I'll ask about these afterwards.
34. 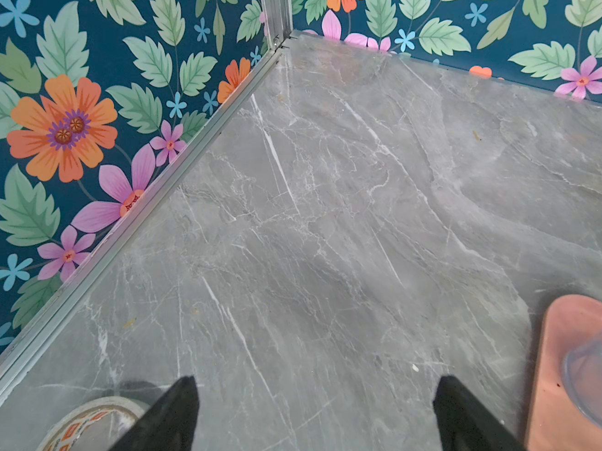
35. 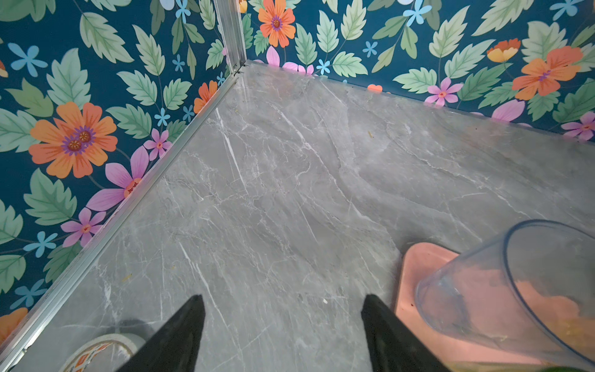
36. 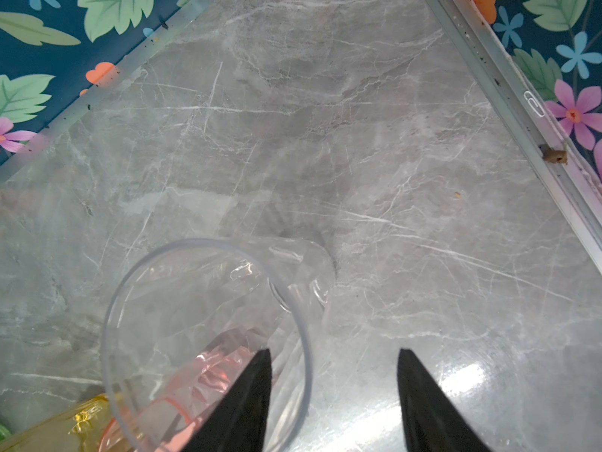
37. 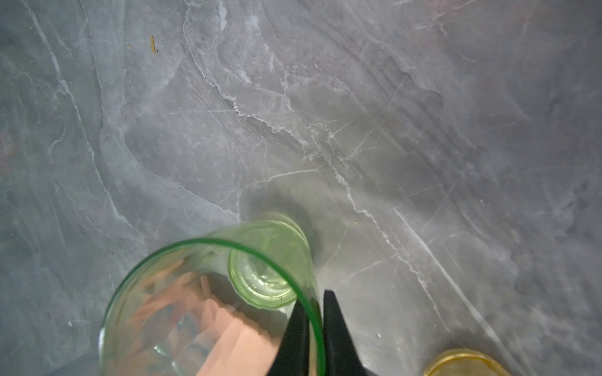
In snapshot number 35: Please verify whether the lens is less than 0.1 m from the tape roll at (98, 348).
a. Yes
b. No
b
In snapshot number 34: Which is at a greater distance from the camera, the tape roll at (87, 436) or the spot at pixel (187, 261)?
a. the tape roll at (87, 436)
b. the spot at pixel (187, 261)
b
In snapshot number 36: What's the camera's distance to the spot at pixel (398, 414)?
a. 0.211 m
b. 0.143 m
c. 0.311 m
a
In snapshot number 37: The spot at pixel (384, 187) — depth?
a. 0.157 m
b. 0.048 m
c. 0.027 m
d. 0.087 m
a
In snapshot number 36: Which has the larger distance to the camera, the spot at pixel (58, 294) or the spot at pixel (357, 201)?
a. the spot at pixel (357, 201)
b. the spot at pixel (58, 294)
b
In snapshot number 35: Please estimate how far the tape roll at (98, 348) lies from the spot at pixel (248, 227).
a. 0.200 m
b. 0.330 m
a
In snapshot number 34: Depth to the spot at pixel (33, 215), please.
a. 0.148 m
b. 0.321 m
b
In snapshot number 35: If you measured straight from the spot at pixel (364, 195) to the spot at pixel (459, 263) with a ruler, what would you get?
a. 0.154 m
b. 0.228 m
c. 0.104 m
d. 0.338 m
a
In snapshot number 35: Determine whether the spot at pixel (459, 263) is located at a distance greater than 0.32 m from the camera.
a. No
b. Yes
a
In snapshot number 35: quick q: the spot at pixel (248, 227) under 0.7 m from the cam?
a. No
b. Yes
b
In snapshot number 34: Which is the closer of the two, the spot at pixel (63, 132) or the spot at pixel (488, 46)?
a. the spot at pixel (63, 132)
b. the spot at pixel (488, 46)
a
